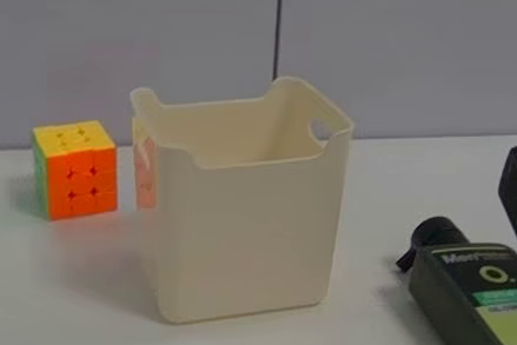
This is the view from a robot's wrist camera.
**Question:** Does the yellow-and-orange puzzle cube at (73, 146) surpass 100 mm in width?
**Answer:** nope

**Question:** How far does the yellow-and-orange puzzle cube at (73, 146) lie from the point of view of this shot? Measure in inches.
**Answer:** ~22.7 in

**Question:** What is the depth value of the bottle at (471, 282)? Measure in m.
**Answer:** ~0.437 m

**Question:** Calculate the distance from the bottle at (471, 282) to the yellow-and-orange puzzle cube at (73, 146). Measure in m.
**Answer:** ~0.294 m

